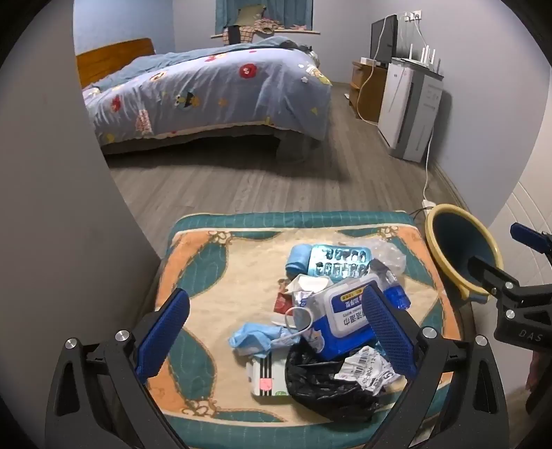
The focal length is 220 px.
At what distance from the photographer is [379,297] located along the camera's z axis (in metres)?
0.09

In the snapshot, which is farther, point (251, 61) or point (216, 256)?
point (251, 61)

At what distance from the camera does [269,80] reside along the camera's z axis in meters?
0.74

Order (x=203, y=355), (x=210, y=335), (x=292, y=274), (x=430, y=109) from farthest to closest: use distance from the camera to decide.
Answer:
(x=430, y=109)
(x=292, y=274)
(x=210, y=335)
(x=203, y=355)

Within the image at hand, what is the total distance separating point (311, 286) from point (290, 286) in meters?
0.03

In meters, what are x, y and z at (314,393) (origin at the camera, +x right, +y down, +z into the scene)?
(0.040, 0.176, 0.170)

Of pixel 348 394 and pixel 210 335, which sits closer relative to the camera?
pixel 348 394

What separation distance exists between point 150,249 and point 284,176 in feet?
2.10

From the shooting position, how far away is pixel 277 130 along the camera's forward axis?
872 millimetres

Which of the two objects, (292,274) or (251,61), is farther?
(251,61)

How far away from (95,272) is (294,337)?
0.37 meters

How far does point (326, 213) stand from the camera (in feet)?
1.37

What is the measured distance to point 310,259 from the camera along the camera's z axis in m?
0.33

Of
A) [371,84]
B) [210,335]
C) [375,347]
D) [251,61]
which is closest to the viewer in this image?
[375,347]

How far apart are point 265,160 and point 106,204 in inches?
31.69

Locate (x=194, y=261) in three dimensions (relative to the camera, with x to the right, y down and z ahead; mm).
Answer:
(-143, 64, 357)

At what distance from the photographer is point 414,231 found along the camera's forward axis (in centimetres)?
39.2

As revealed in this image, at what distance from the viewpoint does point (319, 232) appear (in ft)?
1.30

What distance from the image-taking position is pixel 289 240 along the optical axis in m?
0.39

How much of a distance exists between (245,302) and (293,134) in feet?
2.67

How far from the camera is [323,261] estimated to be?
12.75 inches

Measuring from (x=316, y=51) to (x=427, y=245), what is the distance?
128.87 inches

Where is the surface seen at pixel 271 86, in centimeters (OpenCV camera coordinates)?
(-2.0, -56.6, 75.3)
